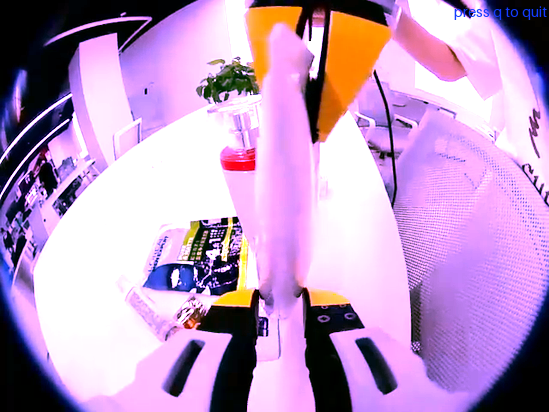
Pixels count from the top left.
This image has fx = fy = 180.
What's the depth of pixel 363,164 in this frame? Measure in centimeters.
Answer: Roughly 34.1 cm.
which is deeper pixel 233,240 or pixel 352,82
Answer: Pixel 233,240.
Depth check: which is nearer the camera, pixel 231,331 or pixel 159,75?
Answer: Pixel 231,331.
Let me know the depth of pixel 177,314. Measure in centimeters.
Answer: Roughly 15.2 cm.
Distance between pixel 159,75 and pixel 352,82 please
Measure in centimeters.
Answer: Roughly 336.4 cm.
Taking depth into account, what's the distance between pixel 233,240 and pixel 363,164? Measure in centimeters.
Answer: Roughly 29.0 cm.
